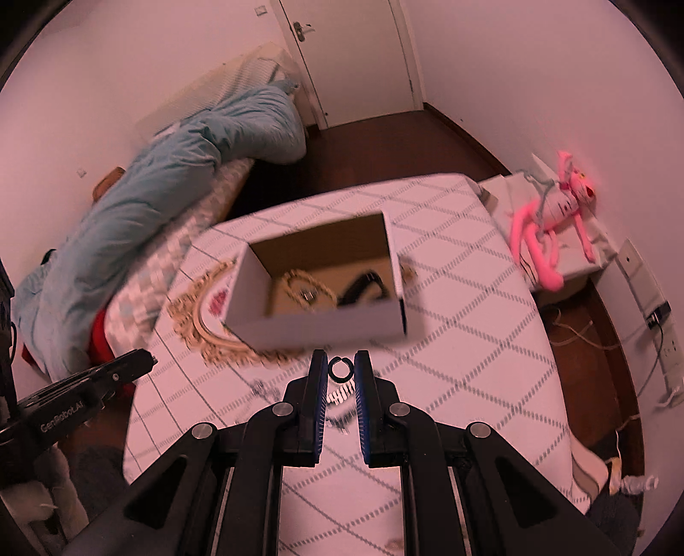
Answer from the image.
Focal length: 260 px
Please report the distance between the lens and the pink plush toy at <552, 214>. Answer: 53.1 cm.
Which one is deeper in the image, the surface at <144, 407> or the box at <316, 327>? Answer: The surface at <144, 407>.
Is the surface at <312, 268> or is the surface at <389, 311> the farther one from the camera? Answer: The surface at <312, 268>.
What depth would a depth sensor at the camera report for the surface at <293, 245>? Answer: 32.0 cm.
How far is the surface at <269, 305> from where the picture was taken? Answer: 33.6 cm.
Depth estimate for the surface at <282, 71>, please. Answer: 141.0 cm.
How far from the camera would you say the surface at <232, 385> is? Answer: 28.1 cm.
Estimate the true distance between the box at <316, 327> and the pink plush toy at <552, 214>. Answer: 71.3 cm.
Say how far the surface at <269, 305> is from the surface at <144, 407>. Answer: 26.3 cm.
